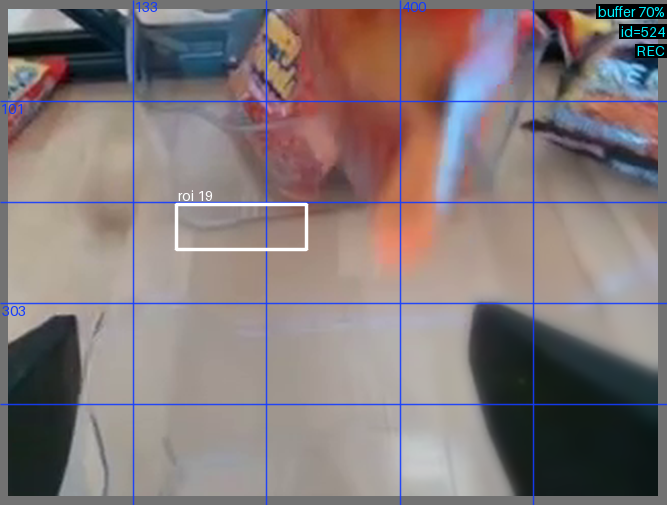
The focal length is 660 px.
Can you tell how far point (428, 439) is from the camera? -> 13.4 inches
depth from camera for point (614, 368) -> 3.5 inches
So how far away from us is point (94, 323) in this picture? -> 15.2 inches
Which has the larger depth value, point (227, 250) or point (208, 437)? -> point (227, 250)
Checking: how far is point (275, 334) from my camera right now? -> 15.2 inches
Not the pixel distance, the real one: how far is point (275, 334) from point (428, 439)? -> 4.0 inches
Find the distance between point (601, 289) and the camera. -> 16.4 inches
